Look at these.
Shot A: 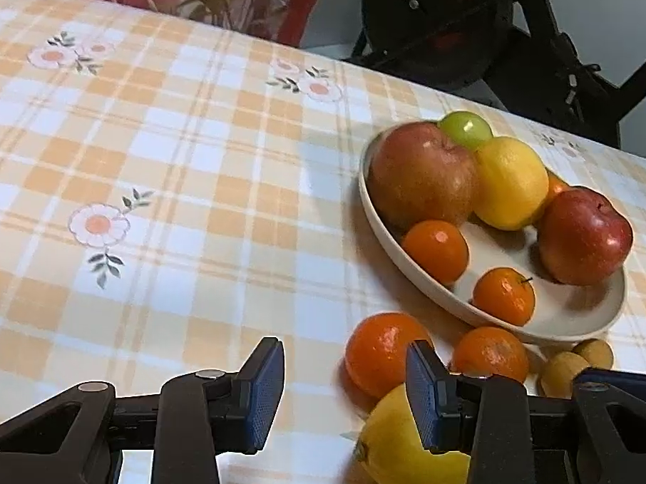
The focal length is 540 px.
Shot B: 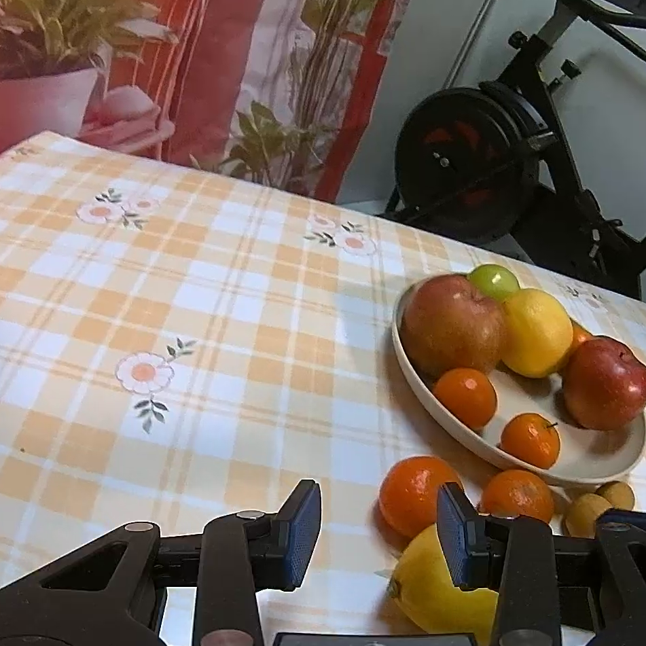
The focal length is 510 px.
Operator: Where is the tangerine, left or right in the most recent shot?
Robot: Right
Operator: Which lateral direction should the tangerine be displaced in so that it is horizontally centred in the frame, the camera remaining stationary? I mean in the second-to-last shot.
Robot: Left
